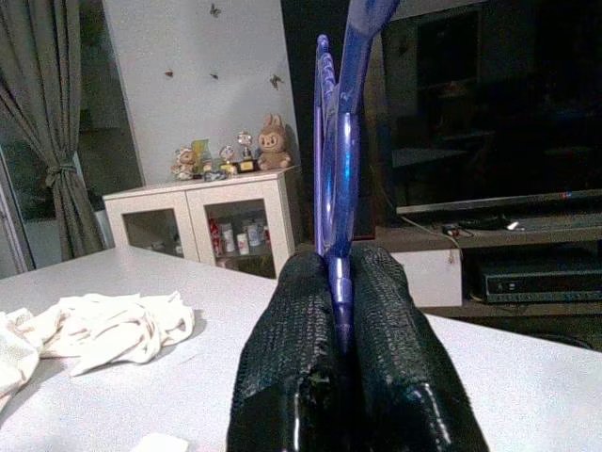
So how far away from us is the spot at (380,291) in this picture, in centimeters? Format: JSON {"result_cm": 7.4}
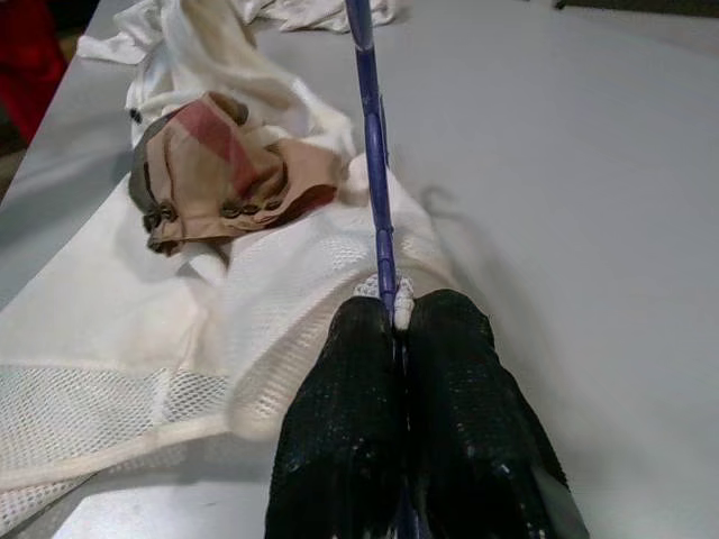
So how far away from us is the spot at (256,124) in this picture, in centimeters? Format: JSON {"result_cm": 30.9}
